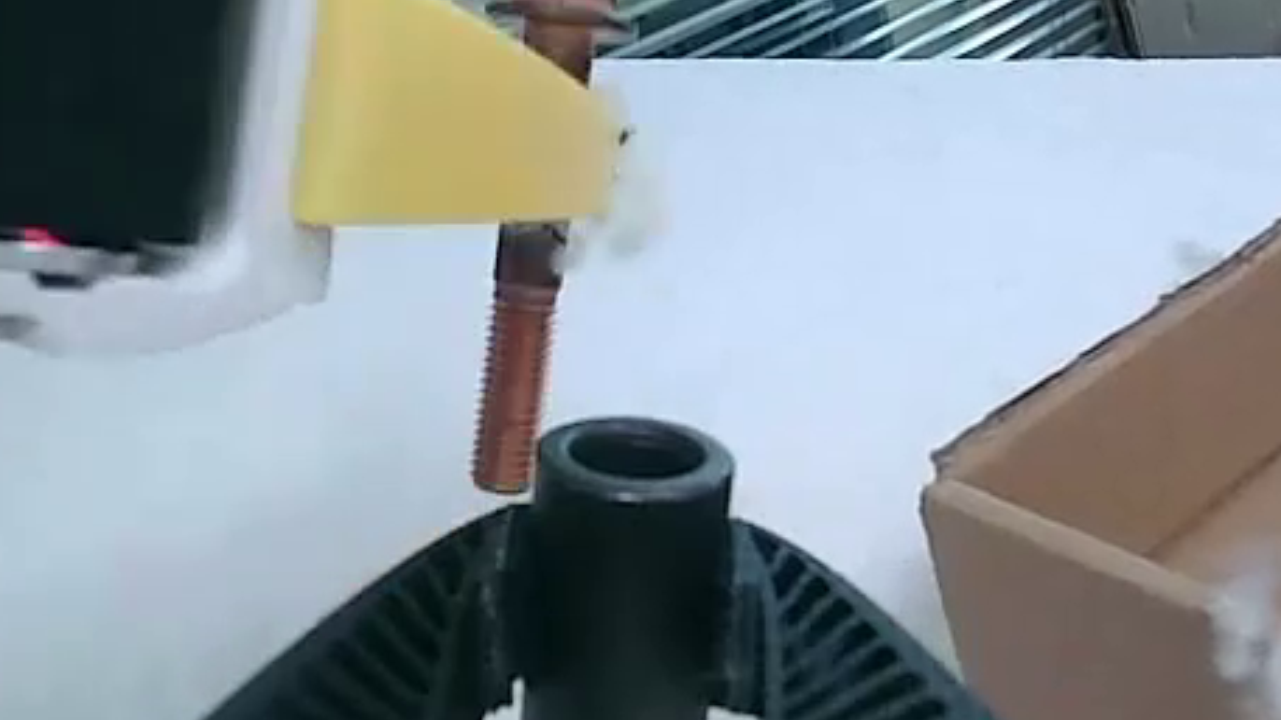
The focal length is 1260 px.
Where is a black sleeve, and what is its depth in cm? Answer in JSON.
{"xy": [618, 682], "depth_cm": 11.6}
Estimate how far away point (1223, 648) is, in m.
0.143
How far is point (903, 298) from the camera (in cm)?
31.7
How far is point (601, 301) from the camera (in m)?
0.357
